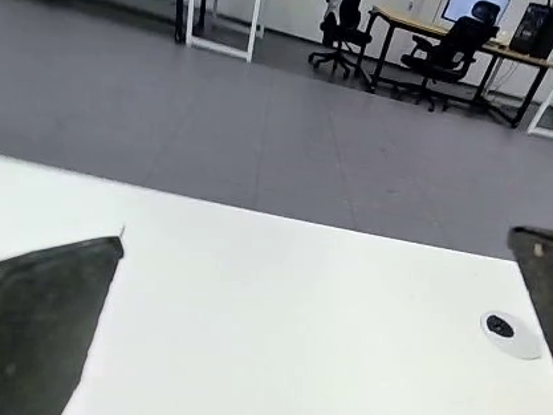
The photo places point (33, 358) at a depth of 7 cm.
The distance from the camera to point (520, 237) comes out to 9 cm.
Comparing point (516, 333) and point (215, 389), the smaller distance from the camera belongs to point (215, 389).
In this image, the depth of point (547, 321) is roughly 8 cm.
